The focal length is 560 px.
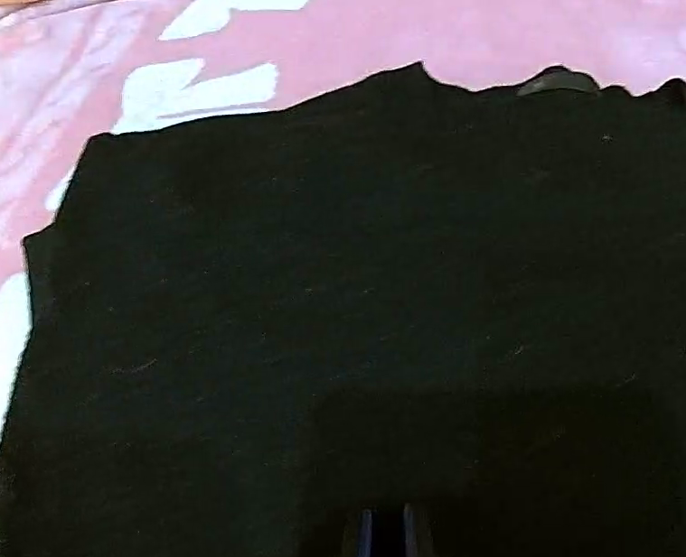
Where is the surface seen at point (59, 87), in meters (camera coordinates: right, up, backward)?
(-0.165, 0.118, -0.282)

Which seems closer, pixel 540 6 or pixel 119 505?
pixel 119 505

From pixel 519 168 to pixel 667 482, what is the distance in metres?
0.113

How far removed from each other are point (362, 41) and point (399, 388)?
20.6 centimetres

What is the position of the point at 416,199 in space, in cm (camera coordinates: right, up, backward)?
(2.3, 2.6, -17.5)

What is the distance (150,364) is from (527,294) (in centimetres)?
10.8

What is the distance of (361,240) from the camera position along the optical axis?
166 millimetres

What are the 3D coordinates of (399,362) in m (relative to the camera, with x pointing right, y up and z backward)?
(0.015, -0.022, -0.142)

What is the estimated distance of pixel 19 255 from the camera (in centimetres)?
19.7

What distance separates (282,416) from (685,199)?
15.8 centimetres

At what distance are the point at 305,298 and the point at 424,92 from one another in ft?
0.358

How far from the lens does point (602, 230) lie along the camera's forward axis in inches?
6.47

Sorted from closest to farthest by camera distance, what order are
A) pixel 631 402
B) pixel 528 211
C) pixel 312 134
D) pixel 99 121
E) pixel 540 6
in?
pixel 631 402, pixel 528 211, pixel 312 134, pixel 99 121, pixel 540 6

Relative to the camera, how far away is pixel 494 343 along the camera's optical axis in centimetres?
14.3

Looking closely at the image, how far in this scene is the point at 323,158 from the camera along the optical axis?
7.50 inches

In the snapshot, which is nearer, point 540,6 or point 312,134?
point 312,134

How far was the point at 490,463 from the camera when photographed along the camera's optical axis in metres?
0.124

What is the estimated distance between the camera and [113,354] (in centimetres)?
15.1

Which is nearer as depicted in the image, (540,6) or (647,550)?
(647,550)

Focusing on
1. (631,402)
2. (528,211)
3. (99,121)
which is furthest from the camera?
(99,121)

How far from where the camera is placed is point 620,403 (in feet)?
0.431

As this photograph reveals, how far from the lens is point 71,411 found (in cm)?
14.2
